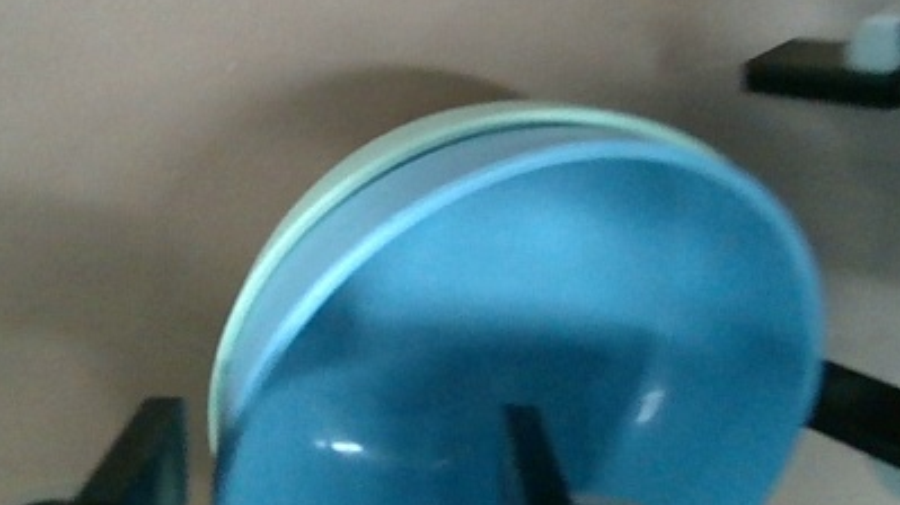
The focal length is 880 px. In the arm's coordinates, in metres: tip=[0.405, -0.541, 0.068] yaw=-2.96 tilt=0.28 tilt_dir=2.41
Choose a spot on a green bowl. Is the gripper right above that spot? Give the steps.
Green bowl: at (334, 181)
Spot straight below the gripper: (322, 376)
Gap right in the image ≈ 0.003 m
Gap up in the image ≈ 0.052 m
Image right, in the arm's axes = (cos(yaw), sin(yaw)) = (cos(-2.96), sin(-2.96)) = (-0.984, -0.181)
Image up, in the arm's axes = (-sin(yaw), cos(yaw)) = (0.181, -0.984)
Move = gap right × image right + gap up × image up = 0.003 × (-0.984, -0.181) + 0.052 × (0.181, -0.984) = (0.006, -0.052) m
New position = tip + move = (0.405, -0.541) + (0.006, -0.052) = (0.411, -0.593) m
Length of the move = √(0.006² + (-0.052)²) = 0.052 m
Lined up (within 0.02 m)? 0.052 ≥ 0.02, so no
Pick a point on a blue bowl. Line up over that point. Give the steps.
Blue bowl: at (592, 294)
Spot straight below the gripper: (322, 376)
Gap right in the image ≈ 0.064 m
Gap up in the image ≈ 0.014 m
Image right, in the arm's axes = (cos(yaw), sin(yaw)) = (cos(-2.96), sin(-2.96)) = (-0.984, -0.181)
Image up, in the arm's axes = (-sin(yaw), cos(yaw)) = (0.181, -0.984)
Move = gap right × image right + gap up × image up = 0.064 × (-0.984, -0.181) + 0.014 × (0.181, -0.984) = (-0.060, -0.025) m
New position = tip + move = (0.405, -0.541) + (-0.060, -0.025) = (0.345, -0.566) m
Length of the move = √((-0.060)² + (-0.025)²) = 0.065 m
Lined up to begin with (within 0.02 m)? 0.065 ≥ 0.02, so no
